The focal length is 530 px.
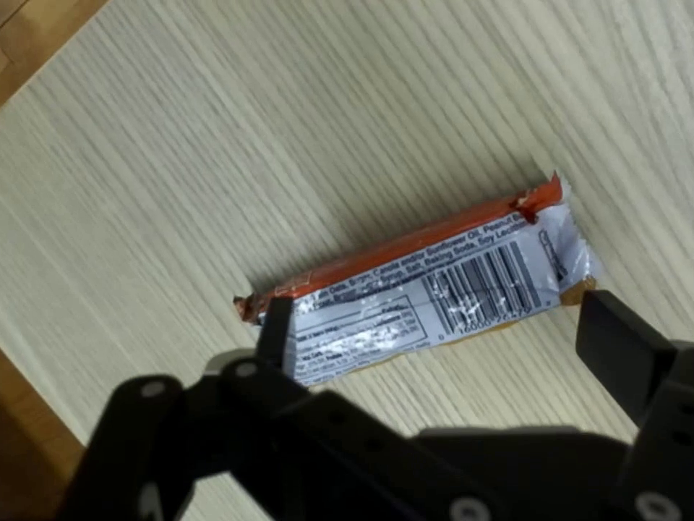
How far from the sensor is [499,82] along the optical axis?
0.17 m

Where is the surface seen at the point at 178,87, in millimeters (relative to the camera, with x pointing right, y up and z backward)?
(-62, 63, -191)

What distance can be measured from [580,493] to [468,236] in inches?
3.73

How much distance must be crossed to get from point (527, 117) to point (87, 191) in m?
0.17

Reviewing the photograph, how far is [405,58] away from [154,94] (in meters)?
0.09

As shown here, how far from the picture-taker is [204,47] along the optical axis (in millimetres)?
185

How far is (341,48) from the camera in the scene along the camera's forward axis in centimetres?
17.9

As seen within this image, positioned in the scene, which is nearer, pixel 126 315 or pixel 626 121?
pixel 626 121

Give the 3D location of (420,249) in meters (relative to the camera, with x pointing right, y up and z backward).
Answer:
(0.024, 0.004, -0.170)

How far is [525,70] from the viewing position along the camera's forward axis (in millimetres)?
172

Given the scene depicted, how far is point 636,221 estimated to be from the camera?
0.593 ft

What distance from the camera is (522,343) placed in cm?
20.0

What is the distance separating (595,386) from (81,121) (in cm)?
22.0

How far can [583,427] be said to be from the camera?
0.21 meters

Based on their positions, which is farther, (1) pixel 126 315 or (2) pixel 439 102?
(1) pixel 126 315

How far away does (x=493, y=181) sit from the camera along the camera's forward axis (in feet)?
0.60

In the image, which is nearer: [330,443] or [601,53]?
[330,443]
